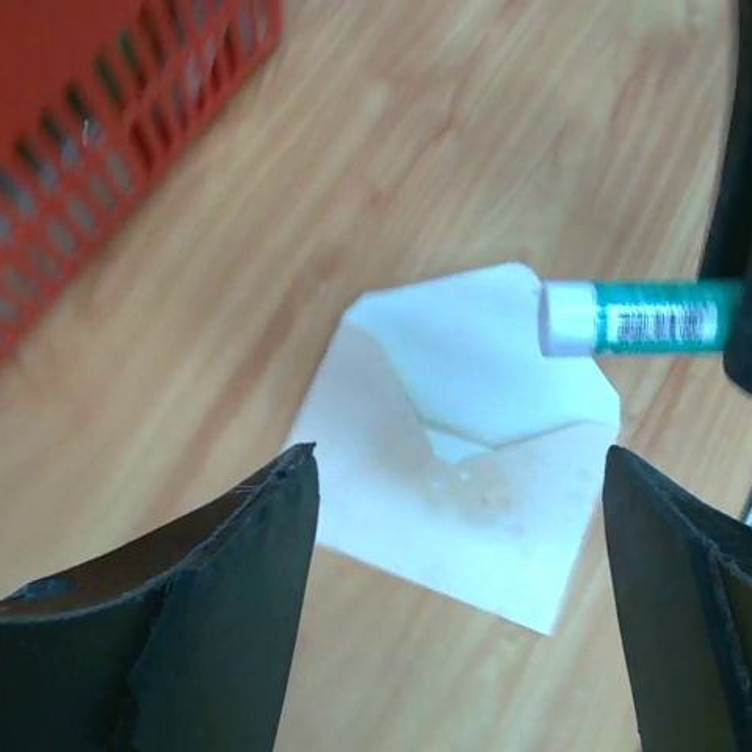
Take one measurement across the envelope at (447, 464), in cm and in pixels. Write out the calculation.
True size ≈ 17.9 cm
Edges: (403, 576), (526, 268)
Apparent size = √((526 − 403)² + (576 − 268)²) = 332 px
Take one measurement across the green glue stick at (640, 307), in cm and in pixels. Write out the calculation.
True size ≈ 1.8 cm
Edges: (640, 282), (640, 353)
Apparent size = 353 − 282 = 71 px
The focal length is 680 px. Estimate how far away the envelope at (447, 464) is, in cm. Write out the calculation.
Depth = focal length × true size / apparent size = 680 × 17.9 / 332 = 36.7 cm
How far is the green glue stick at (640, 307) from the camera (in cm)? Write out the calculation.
Depth = focal length × true size / apparent size = 680 × 1.8 / 71 = 17.2 cm
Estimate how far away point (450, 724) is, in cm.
32.5
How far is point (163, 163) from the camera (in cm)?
36.7
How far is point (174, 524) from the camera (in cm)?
9.8
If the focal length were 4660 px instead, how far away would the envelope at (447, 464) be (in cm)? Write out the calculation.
Depth = focal length × true size / apparent size = 4660 × 17.9 / 332 = 251.2 cm
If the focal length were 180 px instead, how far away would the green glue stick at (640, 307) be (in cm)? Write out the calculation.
Depth = focal length × true size / apparent size = 180 × 1.8 / 71 = 4.6 cm
